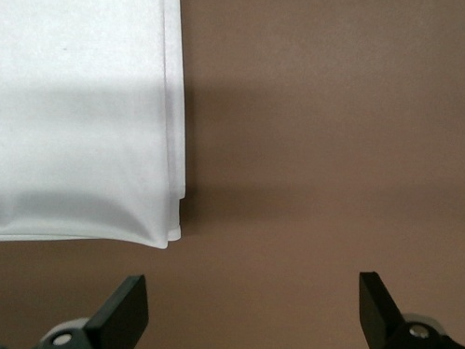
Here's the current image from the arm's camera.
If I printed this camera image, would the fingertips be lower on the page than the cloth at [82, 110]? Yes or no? Yes.
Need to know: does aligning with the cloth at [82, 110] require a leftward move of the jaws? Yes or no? Yes
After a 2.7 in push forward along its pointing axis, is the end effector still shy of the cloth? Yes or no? Yes
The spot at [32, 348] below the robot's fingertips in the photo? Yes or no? Yes.
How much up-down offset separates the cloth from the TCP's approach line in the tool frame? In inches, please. Target offset 2.9 in up.
